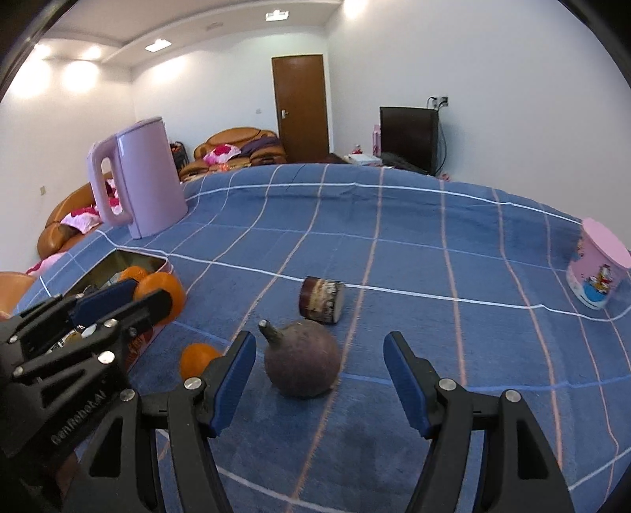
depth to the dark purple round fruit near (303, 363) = 124 mm
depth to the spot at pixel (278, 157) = 2942 mm
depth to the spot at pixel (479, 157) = 1011 mm
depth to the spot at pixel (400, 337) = 103 mm
